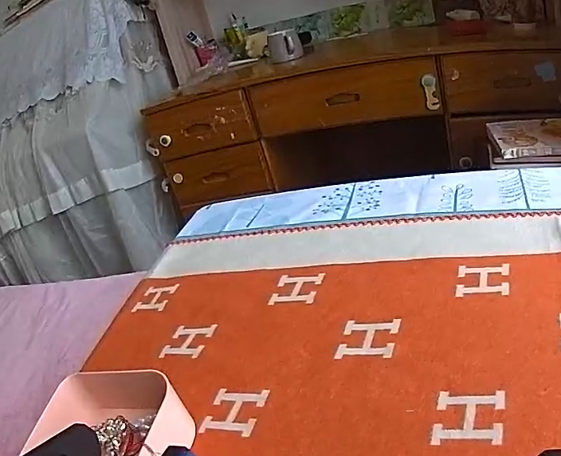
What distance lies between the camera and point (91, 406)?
0.396m

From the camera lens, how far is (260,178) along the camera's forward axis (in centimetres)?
142.0

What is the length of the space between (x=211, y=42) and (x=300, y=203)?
1.251 meters

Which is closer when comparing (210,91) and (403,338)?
(403,338)

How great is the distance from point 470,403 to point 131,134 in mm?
1420

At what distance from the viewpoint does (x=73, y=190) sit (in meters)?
1.513

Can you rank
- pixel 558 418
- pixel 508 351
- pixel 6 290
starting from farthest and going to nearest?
pixel 6 290 → pixel 508 351 → pixel 558 418

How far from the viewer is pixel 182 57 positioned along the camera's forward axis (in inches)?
63.67

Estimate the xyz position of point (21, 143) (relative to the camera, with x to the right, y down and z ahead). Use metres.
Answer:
(-0.911, -0.336, 1.536)

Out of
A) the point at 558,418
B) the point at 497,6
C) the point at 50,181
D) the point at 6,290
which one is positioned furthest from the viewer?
the point at 50,181

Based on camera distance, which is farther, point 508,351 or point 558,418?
point 508,351

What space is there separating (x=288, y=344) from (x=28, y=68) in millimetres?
1627

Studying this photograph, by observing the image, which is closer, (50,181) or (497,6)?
(497,6)

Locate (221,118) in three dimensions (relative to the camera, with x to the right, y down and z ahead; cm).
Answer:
(-16.9, -31.0, 134.9)

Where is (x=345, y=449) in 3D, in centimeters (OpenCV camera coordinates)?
(4.0, 14.2, 29.1)

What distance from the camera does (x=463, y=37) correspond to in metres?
1.164

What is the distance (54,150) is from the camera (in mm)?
1471

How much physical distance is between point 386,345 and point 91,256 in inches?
57.56

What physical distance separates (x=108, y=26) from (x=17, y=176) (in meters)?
0.594

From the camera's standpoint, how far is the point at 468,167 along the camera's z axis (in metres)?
1.190

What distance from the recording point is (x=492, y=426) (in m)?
0.267

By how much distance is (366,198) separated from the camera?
0.600 metres

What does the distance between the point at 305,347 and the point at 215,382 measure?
0.081 metres
